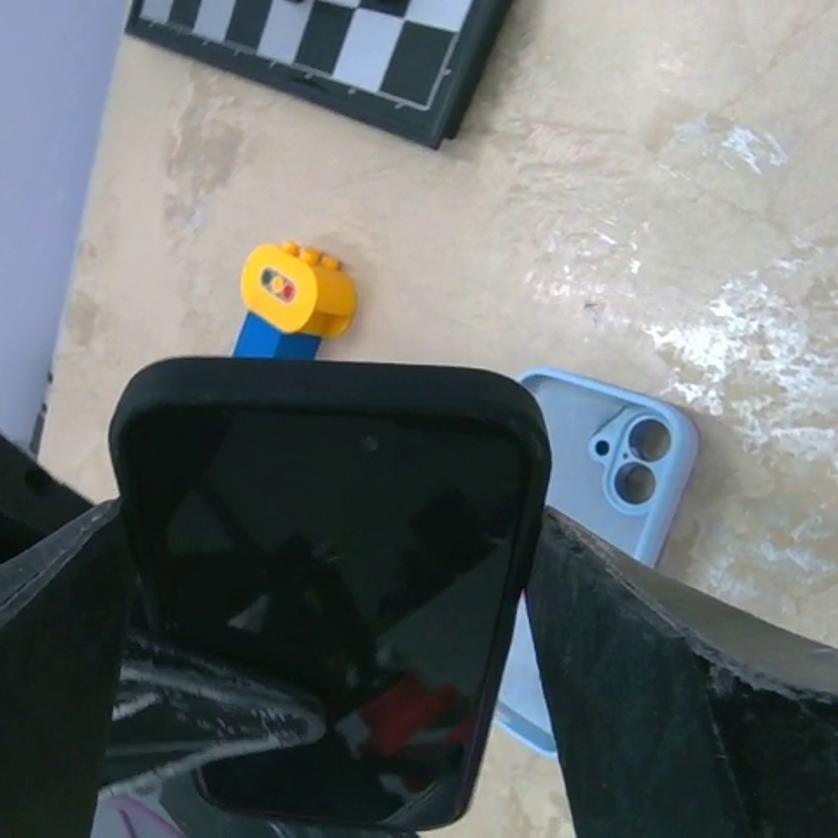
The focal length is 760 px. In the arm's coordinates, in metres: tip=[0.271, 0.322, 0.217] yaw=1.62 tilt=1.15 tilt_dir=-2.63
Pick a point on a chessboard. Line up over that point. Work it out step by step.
Chessboard: pixel (353, 53)
Spot straight below the gripper: (329, 563)
Offset right in the picture ~ -0.137 m, after correcting for the viewing angle (in raw pixels, the point is right of the landing spot)
Offset up in the picture ~ 0.251 m
Picture right, in the arm's axes = (cos(yaw), sin(yaw)) = (cos(1.62), sin(1.62)) = (-0.049, 0.999)
Picture up, in the arm's axes = (-sin(yaw), cos(yaw)) = (-0.999, -0.049)
Move = offset right * picture right + offset up * picture up = -0.137 * (-0.049, 0.999) + 0.251 * (-0.999, -0.049) = (-0.244, -0.149) m
Target = tip + move = (0.271, 0.322) + (-0.244, -0.149) = (0.027, 0.173) m
Distance to move = sqrt((-0.244)**2 + (-0.149)**2) = 0.286 m
Lined up to begin with (within 0.02 m)? 0.286 >= 0.02, so no
